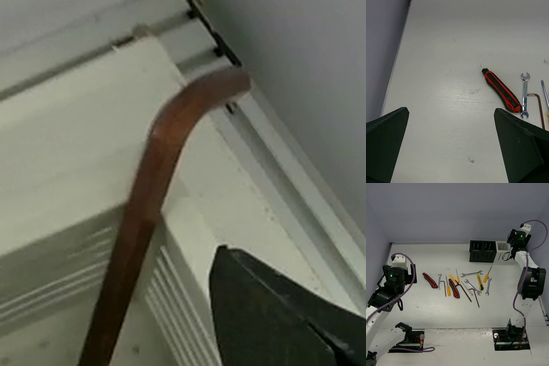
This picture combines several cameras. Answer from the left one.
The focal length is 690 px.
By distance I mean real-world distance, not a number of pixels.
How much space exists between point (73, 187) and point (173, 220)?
3.1 centimetres

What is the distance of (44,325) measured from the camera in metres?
0.30

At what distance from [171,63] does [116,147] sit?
0.06 meters

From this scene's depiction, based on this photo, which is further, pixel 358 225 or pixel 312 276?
pixel 358 225

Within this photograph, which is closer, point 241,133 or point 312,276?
point 312,276

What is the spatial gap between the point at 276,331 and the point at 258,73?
0.32m

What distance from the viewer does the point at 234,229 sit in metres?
0.35

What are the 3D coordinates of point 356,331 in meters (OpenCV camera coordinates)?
(0.023, 0.020, 0.101)

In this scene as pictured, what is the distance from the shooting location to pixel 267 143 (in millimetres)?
391

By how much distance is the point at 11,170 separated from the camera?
34.3cm

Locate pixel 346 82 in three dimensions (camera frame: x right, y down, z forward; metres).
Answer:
(0.076, -0.048, 0.349)

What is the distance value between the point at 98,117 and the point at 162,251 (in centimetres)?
16.4

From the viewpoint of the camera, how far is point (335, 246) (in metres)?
0.38

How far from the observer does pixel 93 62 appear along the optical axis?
37.7cm

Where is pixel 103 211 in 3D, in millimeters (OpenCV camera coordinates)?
(-24, 8, 203)

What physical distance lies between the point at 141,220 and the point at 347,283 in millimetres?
200

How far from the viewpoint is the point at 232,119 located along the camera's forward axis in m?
0.40

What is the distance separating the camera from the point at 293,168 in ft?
1.28

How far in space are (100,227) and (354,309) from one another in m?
0.19

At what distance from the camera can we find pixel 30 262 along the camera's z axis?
206 mm
